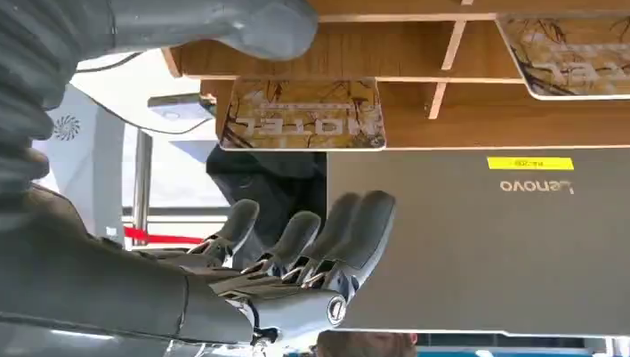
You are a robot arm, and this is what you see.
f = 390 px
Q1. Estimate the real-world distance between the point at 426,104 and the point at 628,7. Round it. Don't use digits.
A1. seven centimetres

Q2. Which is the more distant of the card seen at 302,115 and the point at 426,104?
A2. the point at 426,104

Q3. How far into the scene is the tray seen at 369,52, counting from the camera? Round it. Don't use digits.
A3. fifteen centimetres

